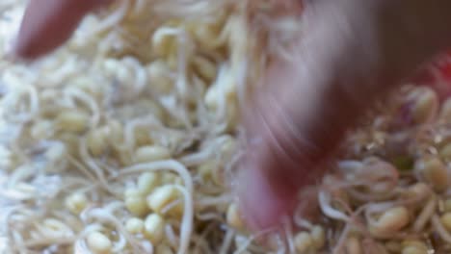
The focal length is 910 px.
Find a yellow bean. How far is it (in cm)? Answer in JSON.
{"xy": [390, 221], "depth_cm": 20.0}
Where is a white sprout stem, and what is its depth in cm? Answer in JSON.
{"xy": [94, 166], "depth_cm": 21.8}
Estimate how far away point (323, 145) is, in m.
0.168
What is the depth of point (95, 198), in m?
0.214
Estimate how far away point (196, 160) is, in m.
0.219
